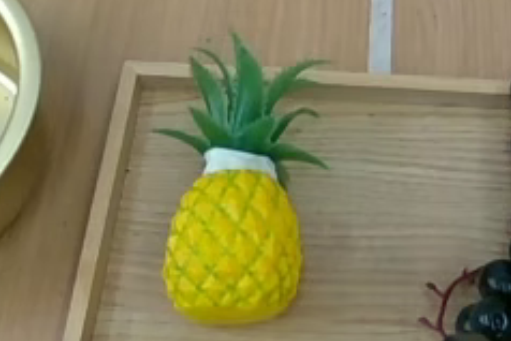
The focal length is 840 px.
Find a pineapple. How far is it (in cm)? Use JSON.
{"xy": [232, 269], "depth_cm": 32.9}
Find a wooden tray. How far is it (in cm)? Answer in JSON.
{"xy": [413, 200], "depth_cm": 40.0}
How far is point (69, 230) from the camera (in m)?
0.411
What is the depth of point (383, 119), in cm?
42.0
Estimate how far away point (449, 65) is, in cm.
44.3
